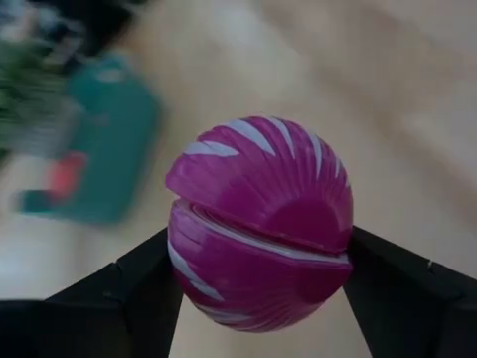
**sideways and vertical correction to aim the gripper at the purple-and-pink striped ball? I need it in cm. Round it. Format: JSON Positive means right and up.**
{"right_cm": 0, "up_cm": 2}

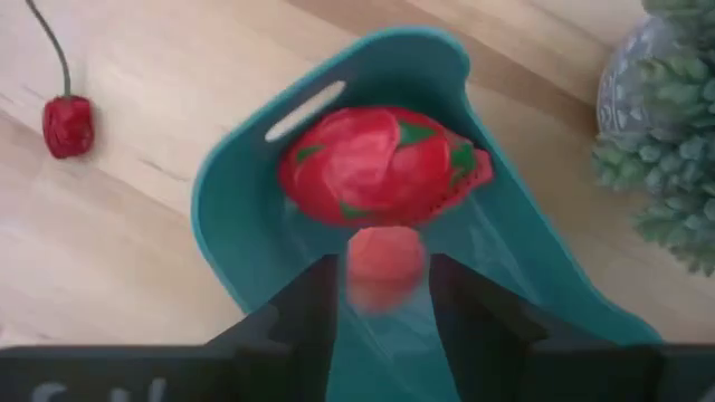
**sideways and vertical correction to aim the gripper at the teal tub located at [240, 225]? I need it in cm. Round it. Format: JSON Use signs: + is right and up.**
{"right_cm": -5, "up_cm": 0}

